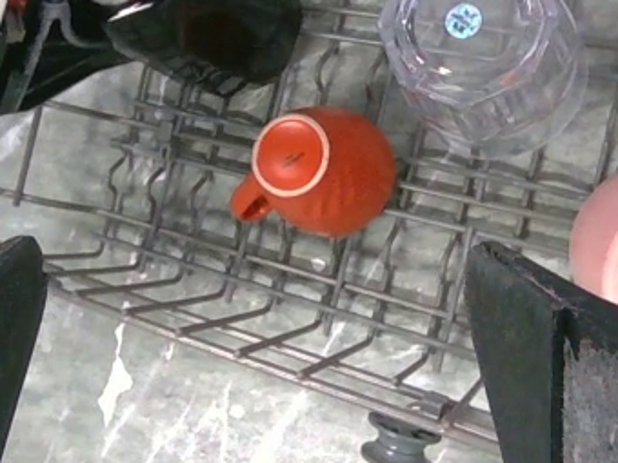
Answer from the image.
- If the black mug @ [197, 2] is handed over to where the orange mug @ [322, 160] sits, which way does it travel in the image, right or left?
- right
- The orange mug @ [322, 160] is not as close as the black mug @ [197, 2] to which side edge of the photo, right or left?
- left
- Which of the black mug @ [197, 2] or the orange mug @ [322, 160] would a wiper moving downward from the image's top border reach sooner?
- the black mug
